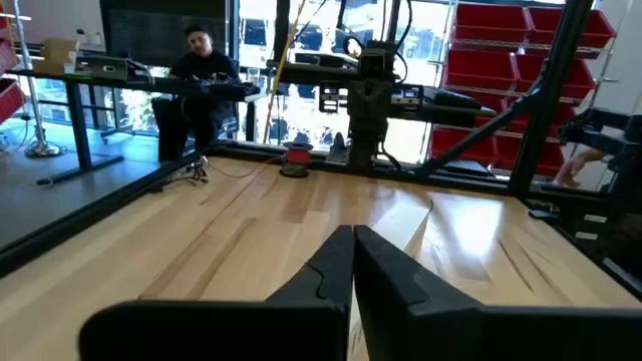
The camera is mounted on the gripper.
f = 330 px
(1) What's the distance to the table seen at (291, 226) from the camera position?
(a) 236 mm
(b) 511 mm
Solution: b
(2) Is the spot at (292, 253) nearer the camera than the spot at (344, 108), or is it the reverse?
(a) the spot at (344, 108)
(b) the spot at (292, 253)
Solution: b
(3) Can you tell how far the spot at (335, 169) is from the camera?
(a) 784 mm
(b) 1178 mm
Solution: a
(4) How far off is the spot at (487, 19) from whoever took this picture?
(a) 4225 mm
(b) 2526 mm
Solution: b
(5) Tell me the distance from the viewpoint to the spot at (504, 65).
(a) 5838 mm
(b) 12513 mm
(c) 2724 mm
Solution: c
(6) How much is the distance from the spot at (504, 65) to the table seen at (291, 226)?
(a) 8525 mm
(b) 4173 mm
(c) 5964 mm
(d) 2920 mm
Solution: d
